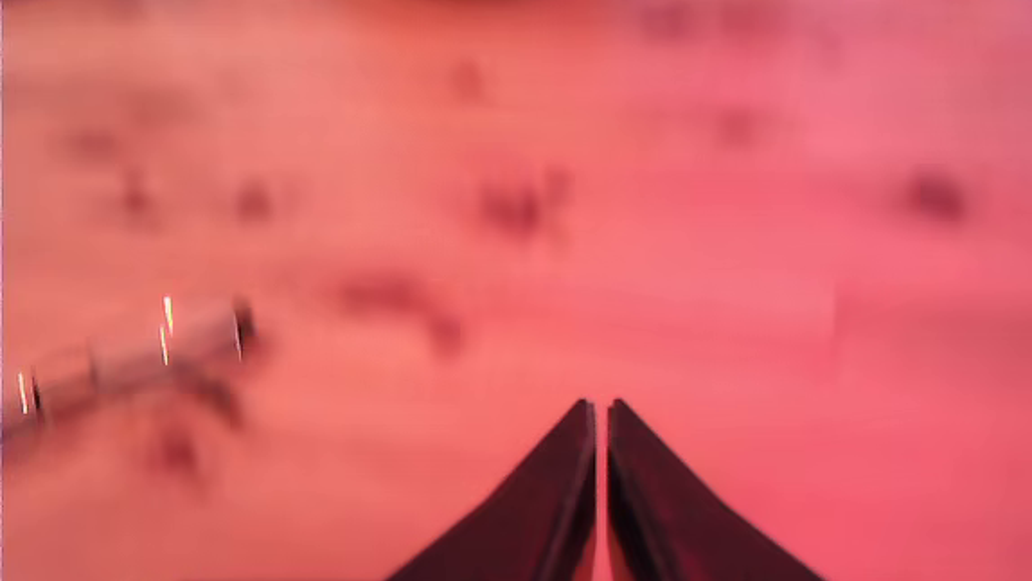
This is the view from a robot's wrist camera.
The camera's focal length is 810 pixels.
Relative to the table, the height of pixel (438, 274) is 0.0 inches.
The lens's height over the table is 9.1 inches.
